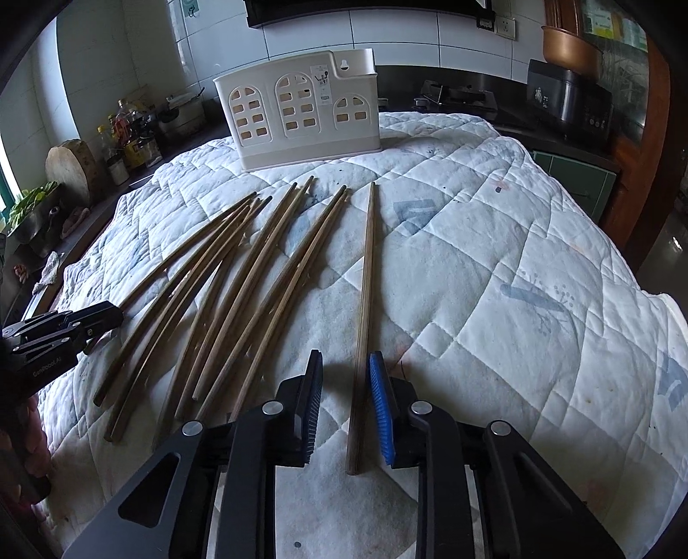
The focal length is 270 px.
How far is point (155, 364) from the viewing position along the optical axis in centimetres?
14.0

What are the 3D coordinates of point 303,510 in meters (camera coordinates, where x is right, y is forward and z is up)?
(-0.017, 0.086, -0.095)

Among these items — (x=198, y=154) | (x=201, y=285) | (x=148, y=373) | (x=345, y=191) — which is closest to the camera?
(x=148, y=373)

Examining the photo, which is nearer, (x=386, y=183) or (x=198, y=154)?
(x=386, y=183)

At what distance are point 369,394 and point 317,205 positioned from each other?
17.5 centimetres

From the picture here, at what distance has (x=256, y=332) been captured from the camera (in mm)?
150

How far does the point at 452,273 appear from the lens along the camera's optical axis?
163 mm

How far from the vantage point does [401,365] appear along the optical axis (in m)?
0.13

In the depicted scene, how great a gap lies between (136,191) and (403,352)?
53.4 cm

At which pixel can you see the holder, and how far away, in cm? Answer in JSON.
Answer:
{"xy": [301, 112], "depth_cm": 25.7}

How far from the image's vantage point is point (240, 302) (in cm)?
16.0

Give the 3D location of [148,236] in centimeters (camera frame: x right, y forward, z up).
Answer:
(-23.8, 25.7, 7.0)

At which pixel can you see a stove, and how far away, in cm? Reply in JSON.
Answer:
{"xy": [456, 99], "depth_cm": 58.1}

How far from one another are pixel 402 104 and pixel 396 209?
62.9 cm

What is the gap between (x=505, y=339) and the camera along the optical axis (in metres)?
0.13

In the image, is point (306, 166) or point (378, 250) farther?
point (306, 166)

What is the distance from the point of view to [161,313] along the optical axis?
0.17m

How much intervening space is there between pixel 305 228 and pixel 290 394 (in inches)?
6.03

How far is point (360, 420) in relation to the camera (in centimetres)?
11.1

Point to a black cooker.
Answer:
[568, 99]

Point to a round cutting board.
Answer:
(71, 166)
